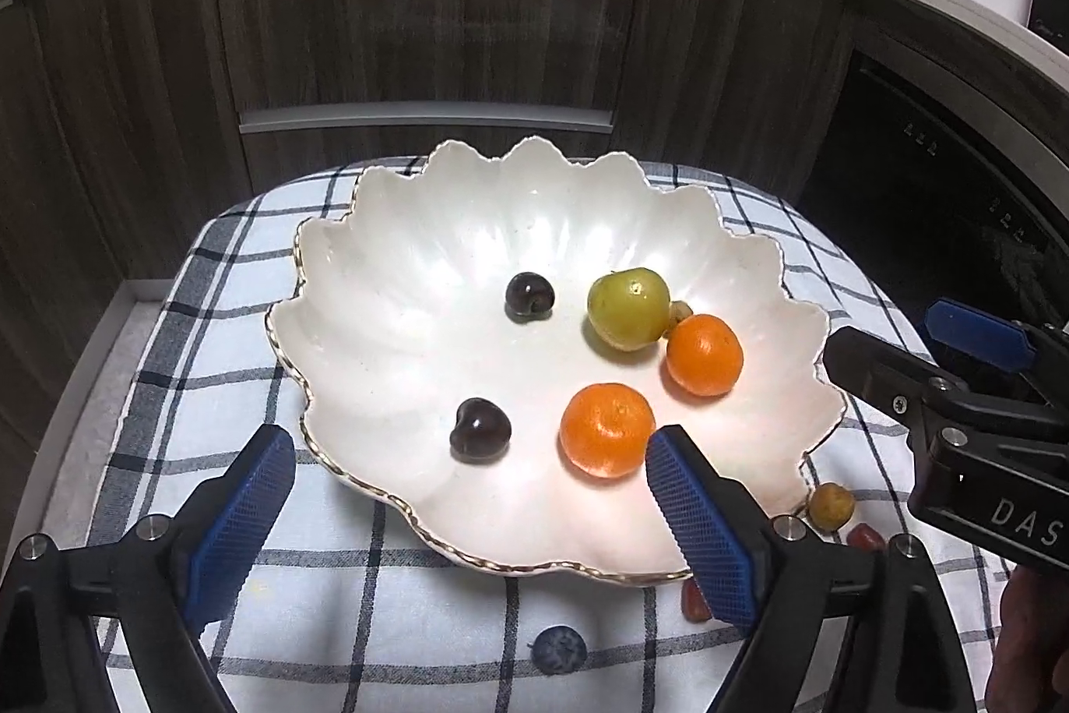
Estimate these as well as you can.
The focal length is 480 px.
Question: On a crowded shelf, which would be easier to squeeze into a gap, the dark berry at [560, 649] or the green fruit at [629, 305]?
Answer: the dark berry

Question: Where should a robot be, right or left of the checked cloth at [365, 656], to pull it away from the side edge of the picture it's nearest?
Answer: right

Question: Which has less clearance from the photo's bottom edge, the green fruit at [629, 305] or the dark cherry at [482, 428]?
Answer: the dark cherry

Question: Suppose a laser rangefinder on the camera measures both. Which reflection returns sooner, the dark berry or the green fruit at [629, 305]?
Answer: the dark berry

